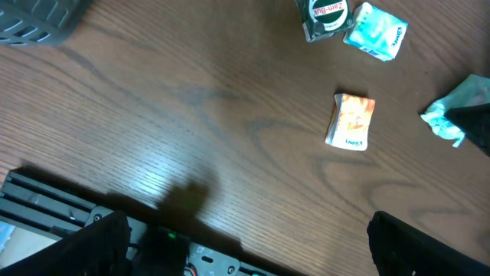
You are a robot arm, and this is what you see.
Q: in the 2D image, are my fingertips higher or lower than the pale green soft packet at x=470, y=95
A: The fingertips are lower in the 2D image.
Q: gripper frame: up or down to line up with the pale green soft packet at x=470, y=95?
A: In gripper coordinates, the vertical direction toward the pale green soft packet at x=470, y=95 is down.
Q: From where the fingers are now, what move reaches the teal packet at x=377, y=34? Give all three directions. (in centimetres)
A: That's 17.8 centimetres right, 5.1 centimetres up and 29.5 centimetres forward.
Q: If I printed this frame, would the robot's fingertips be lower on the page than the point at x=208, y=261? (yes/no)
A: No.
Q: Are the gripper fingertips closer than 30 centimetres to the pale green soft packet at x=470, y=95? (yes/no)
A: no
